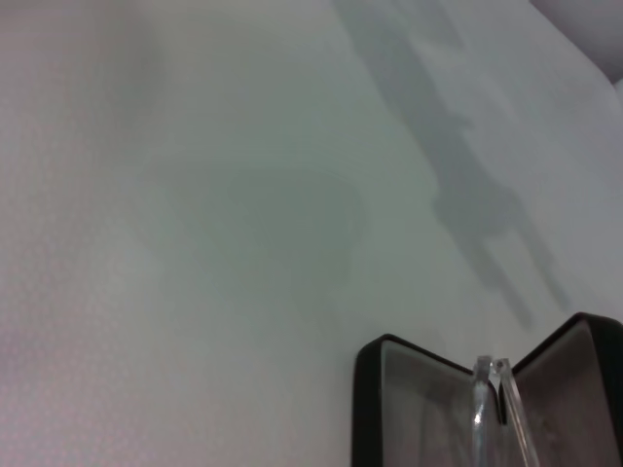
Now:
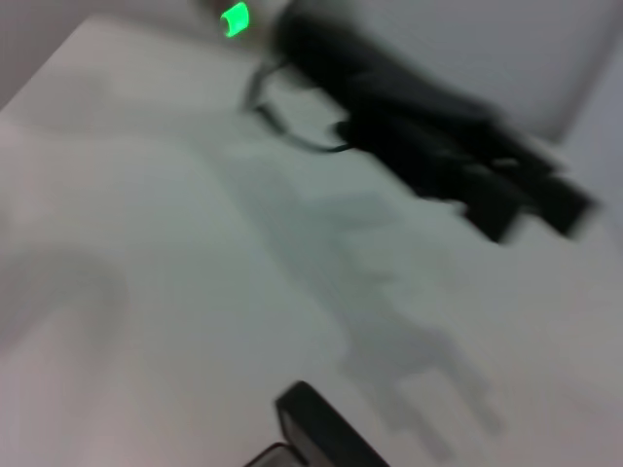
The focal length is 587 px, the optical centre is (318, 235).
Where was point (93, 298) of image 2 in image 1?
[110, 62]
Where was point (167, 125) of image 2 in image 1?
out of view
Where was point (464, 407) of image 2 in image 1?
[519, 343]
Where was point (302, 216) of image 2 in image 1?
[369, 54]
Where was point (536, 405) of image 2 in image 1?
hidden
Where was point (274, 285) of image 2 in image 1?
[337, 131]
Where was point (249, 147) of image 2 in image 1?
out of view
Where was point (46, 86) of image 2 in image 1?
out of view
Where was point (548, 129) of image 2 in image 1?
[599, 57]
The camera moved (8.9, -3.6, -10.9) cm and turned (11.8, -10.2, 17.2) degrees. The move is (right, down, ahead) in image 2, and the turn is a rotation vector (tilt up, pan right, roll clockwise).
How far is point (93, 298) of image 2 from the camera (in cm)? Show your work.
Match in image 1: (110, 62)
Lens distortion: small
Without the rotation = (110, 62) rotated by (-11.8, 10.2, -17.2) degrees = (204, 240)
Disparity in x = 204 − 93 = 111 px
Pixels from centre = 204 − 318 = -114 px
Depth = (focal length × move right − pixels from centre × move ahead) / disparity = (587 × 8.9 − (-114) × (-10.9)) / 111 = (5224.3 − 1242.6) / 111 = 3981.7 / 111 = 35.9 cm
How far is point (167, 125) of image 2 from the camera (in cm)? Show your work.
Match in image 1: out of view, so can't triangulate
Depth by eye ≈ 53.2 cm
